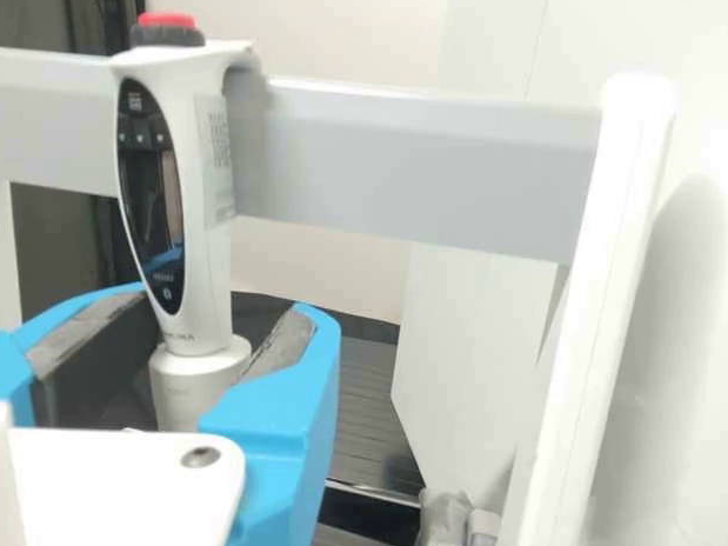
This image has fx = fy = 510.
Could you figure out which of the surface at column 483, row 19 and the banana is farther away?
Not in frame.
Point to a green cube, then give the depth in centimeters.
Not in the image.
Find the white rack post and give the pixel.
column 598, row 294
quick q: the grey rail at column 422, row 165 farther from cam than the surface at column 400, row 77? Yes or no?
No.
